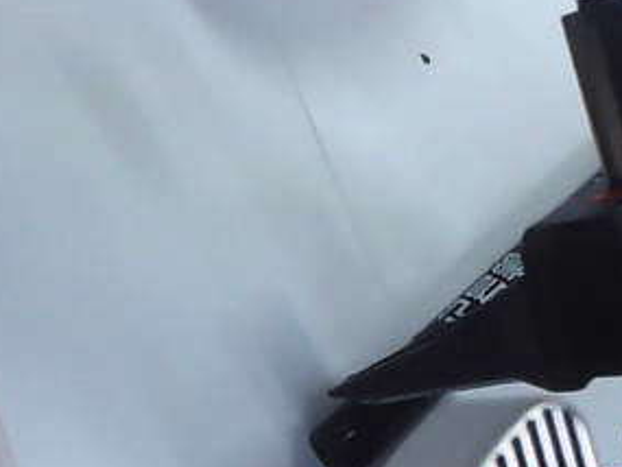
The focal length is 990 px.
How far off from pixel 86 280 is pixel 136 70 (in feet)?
0.183

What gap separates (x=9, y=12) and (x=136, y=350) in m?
0.090

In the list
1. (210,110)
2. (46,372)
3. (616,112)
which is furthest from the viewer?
(210,110)

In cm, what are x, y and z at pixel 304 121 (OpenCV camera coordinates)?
(-0.2, -3.1, 26.8)

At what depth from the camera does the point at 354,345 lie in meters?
0.261

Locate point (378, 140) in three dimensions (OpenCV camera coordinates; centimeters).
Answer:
(1.9, -2.6, 27.5)

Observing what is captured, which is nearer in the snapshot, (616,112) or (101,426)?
(616,112)

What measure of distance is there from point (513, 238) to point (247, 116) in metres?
0.084

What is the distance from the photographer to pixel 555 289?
0.590ft

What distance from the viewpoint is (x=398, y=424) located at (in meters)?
0.249

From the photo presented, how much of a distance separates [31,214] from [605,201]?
134 mm

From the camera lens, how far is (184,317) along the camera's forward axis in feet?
0.811

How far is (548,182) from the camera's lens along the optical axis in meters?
0.290

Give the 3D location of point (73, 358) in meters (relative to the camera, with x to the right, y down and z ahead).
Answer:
(-0.056, 0.029, 0.237)

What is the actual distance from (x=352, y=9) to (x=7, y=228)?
0.113 meters

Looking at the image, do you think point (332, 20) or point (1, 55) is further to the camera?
point (332, 20)

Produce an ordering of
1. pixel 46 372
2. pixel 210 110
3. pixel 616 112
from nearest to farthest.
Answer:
pixel 616 112 → pixel 46 372 → pixel 210 110

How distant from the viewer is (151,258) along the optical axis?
0.811ft

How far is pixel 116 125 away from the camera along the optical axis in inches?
9.87

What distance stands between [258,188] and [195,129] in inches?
0.89

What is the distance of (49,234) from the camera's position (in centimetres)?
24.0

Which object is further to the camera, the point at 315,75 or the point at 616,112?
the point at 315,75

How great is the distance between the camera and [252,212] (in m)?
0.258
